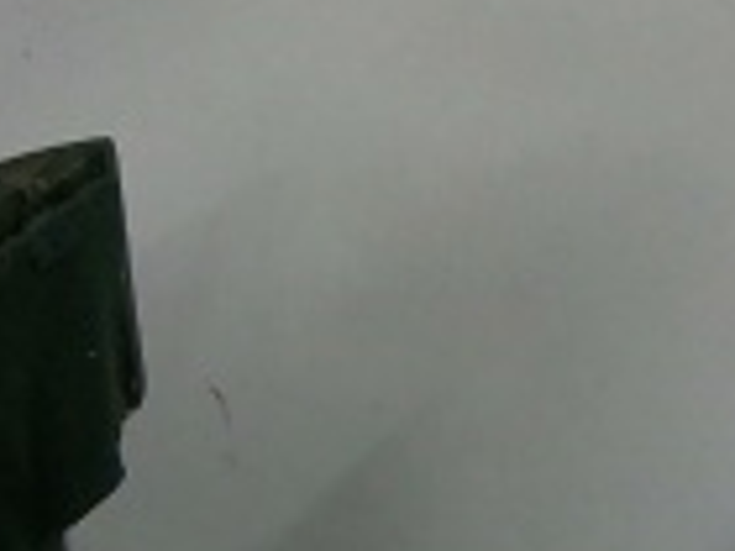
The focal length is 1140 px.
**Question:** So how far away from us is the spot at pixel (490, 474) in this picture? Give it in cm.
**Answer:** 12.4 centimeters

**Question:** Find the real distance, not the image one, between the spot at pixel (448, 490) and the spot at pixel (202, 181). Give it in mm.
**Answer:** 49 millimeters

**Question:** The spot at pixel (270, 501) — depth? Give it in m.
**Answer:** 0.124 meters

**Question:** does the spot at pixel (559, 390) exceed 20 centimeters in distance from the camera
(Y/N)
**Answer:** N

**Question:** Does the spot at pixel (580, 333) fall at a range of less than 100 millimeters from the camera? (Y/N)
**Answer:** N

